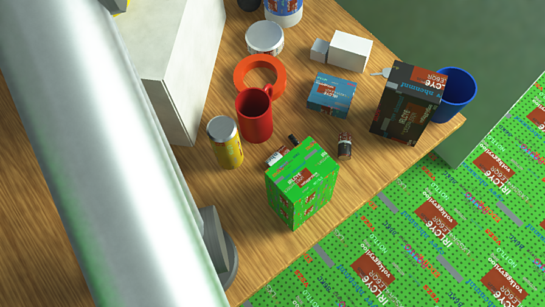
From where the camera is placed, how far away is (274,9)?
971 mm

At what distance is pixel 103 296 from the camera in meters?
0.275

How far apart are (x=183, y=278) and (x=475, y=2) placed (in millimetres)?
1146

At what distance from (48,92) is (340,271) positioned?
4.664ft

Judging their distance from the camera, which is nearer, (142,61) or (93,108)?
(93,108)

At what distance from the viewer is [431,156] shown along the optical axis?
173.2cm

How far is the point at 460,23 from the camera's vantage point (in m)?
1.237

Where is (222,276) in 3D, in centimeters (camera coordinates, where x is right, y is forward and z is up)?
(-8.5, 76.5, -21.0)

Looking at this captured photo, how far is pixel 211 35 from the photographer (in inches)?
36.60

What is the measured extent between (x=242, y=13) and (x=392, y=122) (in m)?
0.447

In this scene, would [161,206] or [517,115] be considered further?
[517,115]

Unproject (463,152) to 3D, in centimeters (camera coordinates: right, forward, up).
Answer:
(68.1, 158.9, 0.3)

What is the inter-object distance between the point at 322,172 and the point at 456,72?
36.9cm

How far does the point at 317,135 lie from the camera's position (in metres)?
0.907

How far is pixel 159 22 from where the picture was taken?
2.402 feet

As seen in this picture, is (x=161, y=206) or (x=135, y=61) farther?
(x=135, y=61)

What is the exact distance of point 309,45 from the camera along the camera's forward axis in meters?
0.998

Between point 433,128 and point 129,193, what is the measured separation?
757mm

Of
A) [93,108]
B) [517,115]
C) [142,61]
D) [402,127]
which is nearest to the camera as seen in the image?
[93,108]

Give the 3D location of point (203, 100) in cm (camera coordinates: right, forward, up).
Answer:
(-14.4, 93.3, 11.0)

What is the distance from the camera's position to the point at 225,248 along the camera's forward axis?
716 mm

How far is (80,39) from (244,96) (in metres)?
0.570

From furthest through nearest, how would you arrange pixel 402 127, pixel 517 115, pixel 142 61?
pixel 517 115
pixel 402 127
pixel 142 61
